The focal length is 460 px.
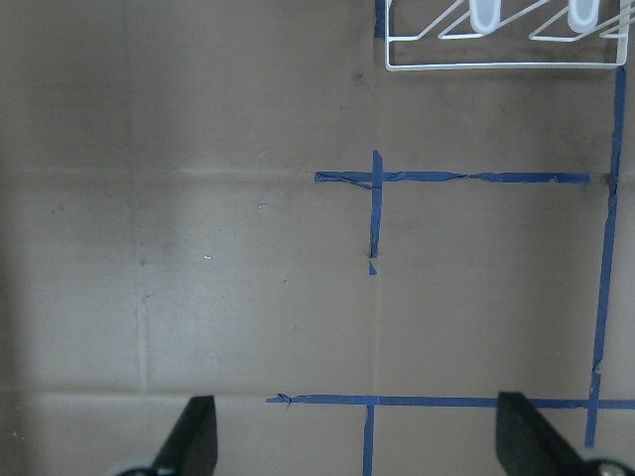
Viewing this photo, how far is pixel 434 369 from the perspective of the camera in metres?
0.496

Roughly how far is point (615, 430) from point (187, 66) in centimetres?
59.6

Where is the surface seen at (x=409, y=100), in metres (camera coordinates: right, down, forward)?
(0.090, -0.137, 0.461)

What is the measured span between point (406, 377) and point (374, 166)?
0.229 m

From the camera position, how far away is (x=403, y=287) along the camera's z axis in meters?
0.485

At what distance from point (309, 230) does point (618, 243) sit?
31.9cm

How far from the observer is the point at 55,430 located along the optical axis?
51.7 centimetres

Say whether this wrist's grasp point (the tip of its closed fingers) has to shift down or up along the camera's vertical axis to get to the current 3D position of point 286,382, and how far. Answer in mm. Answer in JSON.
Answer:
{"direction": "down", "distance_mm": 100}

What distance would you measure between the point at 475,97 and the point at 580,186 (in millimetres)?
141

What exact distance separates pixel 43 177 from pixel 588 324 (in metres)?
0.593

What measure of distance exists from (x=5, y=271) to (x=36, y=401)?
0.490 ft

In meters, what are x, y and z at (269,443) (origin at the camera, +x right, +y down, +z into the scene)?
(-0.056, 0.229, 0.512)

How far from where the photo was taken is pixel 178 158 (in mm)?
475

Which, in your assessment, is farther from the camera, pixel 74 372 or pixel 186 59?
pixel 74 372

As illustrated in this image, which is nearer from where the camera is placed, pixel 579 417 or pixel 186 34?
pixel 186 34

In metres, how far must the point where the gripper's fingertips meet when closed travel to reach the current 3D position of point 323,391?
0.359

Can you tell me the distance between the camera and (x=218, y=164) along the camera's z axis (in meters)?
0.474

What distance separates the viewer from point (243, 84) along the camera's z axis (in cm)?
46.4

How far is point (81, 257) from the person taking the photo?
491mm

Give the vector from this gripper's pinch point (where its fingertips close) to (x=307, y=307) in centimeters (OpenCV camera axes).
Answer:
(-2.5, 1.7, 33.1)

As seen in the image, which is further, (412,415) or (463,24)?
(412,415)

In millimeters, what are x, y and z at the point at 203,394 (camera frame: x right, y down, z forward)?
(-127, 172, 507)

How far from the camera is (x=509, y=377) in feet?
1.623

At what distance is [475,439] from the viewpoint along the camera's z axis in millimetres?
504

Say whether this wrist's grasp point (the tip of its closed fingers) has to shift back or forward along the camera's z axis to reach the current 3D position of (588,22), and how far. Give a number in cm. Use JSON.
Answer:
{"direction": "forward", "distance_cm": 13.7}
